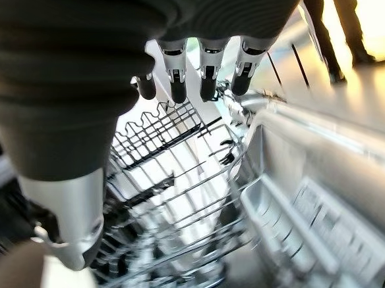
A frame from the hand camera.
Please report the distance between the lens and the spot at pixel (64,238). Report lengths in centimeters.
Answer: Approx. 9.1cm
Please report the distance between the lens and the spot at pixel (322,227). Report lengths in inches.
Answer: Approx. 8.8in
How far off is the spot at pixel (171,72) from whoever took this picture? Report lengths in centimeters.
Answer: Approx. 16.3cm
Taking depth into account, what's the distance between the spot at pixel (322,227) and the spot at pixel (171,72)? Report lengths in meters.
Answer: Approx. 0.216m
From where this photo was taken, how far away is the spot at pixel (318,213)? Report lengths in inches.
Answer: Approx. 9.1in
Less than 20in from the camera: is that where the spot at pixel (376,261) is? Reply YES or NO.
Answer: YES
